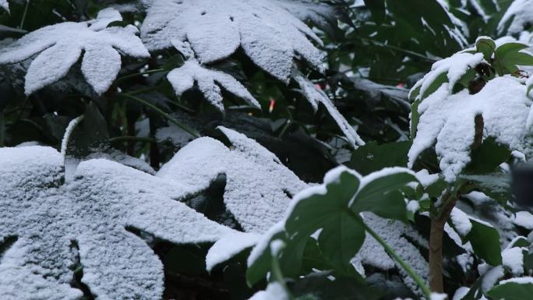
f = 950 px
Compute the depth of the brown stem @ x=439, y=243 in camera coordinates. Measure in metres.
Answer: 1.22
How long would a straight line from the thin branch @ x=161, y=114 to the brown stem @ x=439, y=243 be? Measure in metres.
Answer: 0.58
is the brown stem @ x=439, y=243 thinner than 0.04 metres across
Return a boolean.
Answer: True
